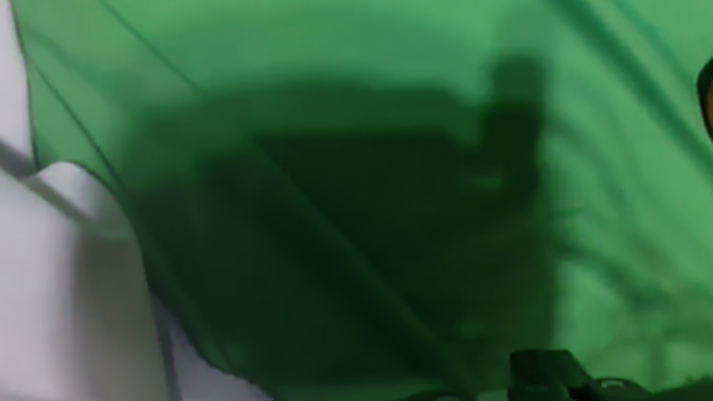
I want to know how far the spot at <632, 263> is from the camera. (in inches)
approx. 17.0 in
What's the range from the camera to the spot at <46, 220> in inches?
approx. 13.1 in
Where along the depth axis is the spot at <638, 159>, counting from the camera in inches?
approx. 16.4 in
Report the point-to-point distance between the spot at <46, 220> and the spot at <0, 52>. (in inches)
approx. 3.6 in
